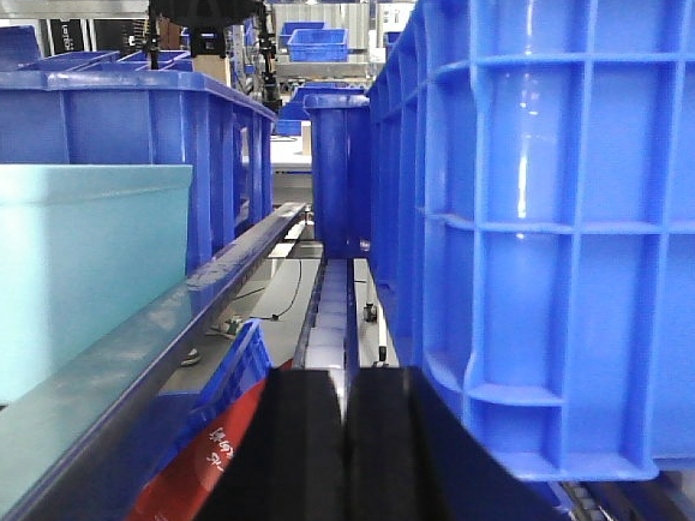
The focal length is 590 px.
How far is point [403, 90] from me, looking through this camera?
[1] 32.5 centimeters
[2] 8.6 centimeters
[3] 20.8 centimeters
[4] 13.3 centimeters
1
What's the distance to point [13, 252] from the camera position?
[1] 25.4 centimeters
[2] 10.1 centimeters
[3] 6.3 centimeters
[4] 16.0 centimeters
1
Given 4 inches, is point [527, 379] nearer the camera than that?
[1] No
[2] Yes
1
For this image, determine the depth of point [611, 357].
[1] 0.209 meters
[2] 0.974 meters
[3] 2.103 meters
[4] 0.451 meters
1
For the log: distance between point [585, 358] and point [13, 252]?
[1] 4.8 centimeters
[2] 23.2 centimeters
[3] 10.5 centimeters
2
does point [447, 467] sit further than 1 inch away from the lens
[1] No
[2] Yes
2
